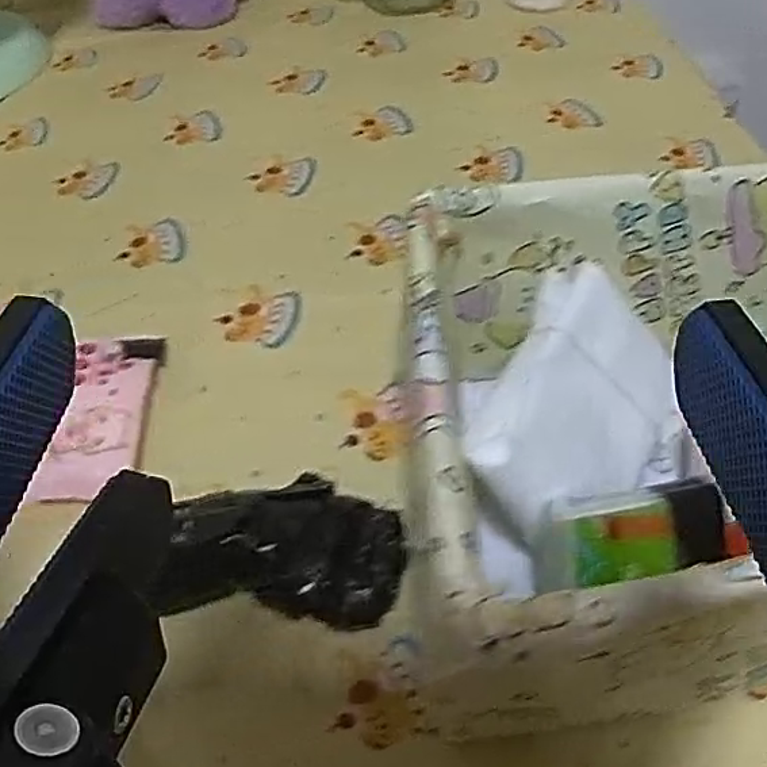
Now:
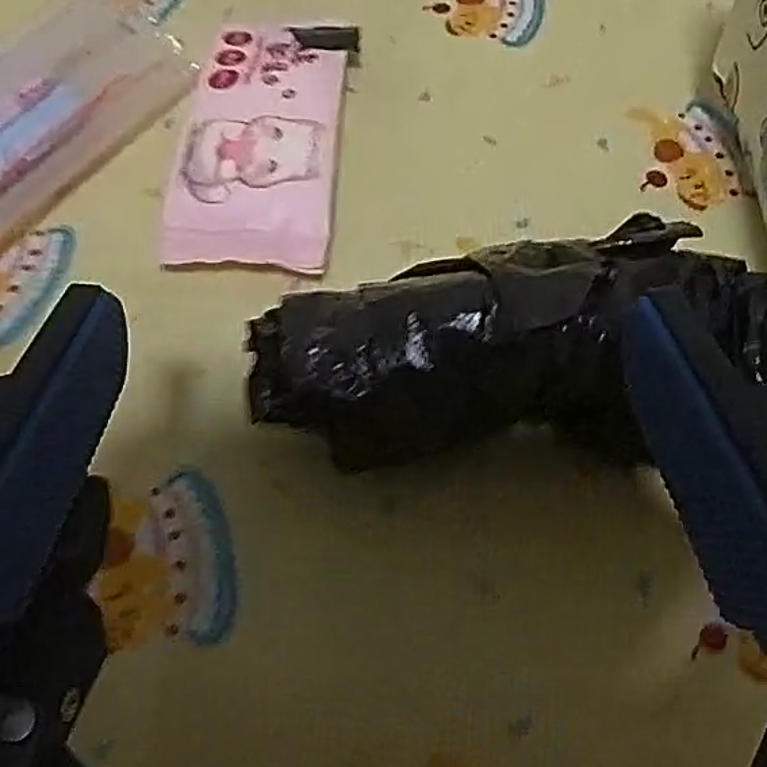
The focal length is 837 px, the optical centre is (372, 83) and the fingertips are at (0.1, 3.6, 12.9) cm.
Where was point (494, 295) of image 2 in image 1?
[192, 523]
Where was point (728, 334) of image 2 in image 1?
[340, 550]
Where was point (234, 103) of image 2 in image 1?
[79, 398]
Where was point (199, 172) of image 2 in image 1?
[56, 444]
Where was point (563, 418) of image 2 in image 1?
[254, 590]
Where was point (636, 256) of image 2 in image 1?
[289, 500]
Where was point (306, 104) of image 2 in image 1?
[123, 399]
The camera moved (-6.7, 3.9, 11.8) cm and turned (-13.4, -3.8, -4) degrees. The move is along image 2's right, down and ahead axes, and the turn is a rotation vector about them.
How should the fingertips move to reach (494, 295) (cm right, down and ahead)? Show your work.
Match in image 1: (192, 523)
Lens distortion: too large to triangulate
Estimated depth: about 13.5 cm
Right of the camera = (x - centre x) * depth / focal length = (494 - 372) * 13.5 / 837 = 2.0 cm
Down from the camera = (y - centre y) * depth / focal length = (295 - 83) * 13.5 / 837 = 3.4 cm
Offset = (right, down, depth) - fingertips = (2.0, 3.4, 13.5) - (0.1, 3.6, 12.9) = (1.9, -0.2, 0.6) cm
Would the fingertips close on that exact spot? maybe
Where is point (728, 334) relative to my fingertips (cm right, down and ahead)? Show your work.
Match in image 1: (340, 550)
Lens distortion: too large to triangulate
Estimated depth: about 14.2 cm
Right of the camera: about 6.7 cm
Down from the camera: about 4.7 cm
Offset = (right, down, depth) - fingertips = (6.7, 4.7, 14.2) - (0.1, 3.6, 12.9) = (6.6, 1.1, 1.3) cm
Would the fingertips close on that exact spot? no
